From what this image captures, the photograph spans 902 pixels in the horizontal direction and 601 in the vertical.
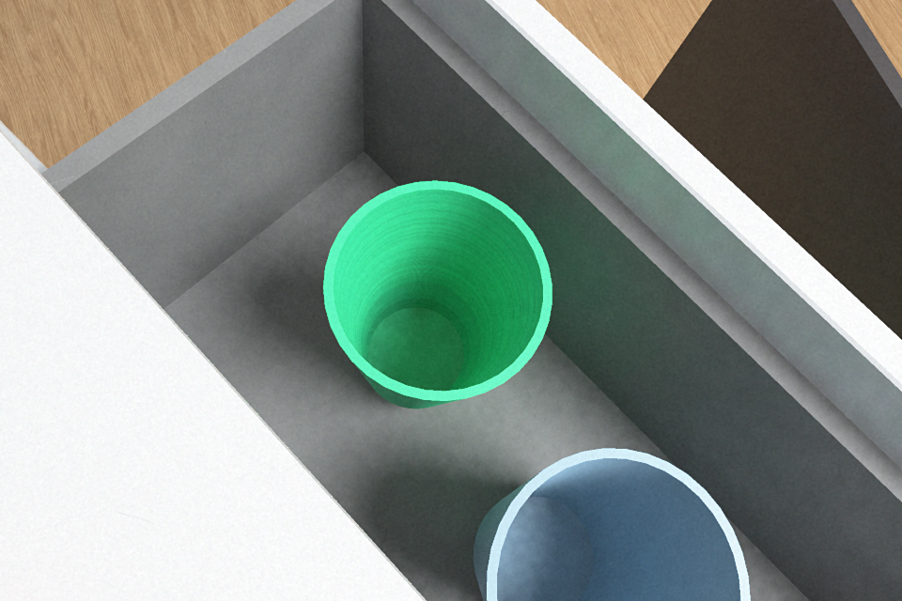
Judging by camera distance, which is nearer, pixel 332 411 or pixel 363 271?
pixel 363 271

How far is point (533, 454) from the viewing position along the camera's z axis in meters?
0.31

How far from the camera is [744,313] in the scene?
0.21m

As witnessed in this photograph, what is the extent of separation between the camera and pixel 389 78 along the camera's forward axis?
265 mm

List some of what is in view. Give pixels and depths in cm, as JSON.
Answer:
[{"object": "cup", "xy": [437, 293], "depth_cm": 30.2}]

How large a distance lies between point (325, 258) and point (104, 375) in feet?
0.61

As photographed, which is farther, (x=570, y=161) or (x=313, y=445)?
(x=313, y=445)

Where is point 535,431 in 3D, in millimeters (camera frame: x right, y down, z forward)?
(39, 61, 315)

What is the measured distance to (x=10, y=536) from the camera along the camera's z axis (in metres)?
0.13

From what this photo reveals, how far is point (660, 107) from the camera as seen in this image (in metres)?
1.01

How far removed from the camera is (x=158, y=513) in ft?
0.45

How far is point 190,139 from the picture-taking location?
0.23m

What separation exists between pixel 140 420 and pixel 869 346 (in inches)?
7.25

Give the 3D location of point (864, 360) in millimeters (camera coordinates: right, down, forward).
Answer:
(113, 16, 184)

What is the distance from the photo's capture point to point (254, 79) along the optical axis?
227mm

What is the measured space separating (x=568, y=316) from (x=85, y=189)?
0.19m

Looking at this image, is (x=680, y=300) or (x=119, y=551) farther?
(x=680, y=300)

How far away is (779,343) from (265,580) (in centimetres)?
16.2
